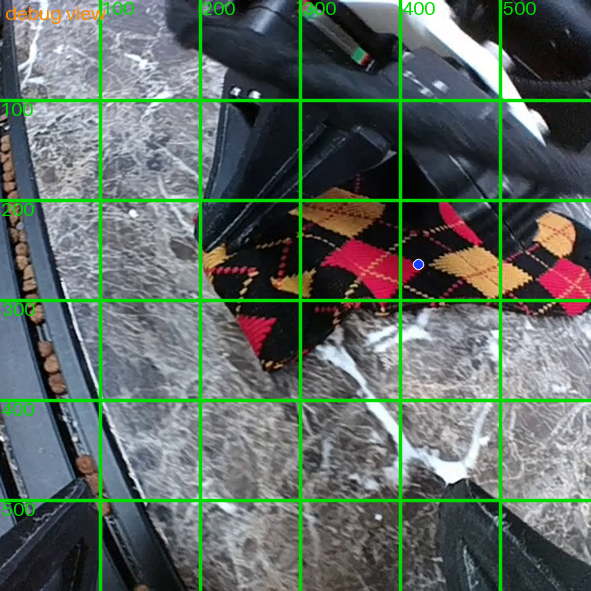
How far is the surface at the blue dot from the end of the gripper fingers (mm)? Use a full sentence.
The straight-line distance between the gripper tips and the surface at the blue dot is 135 mm.
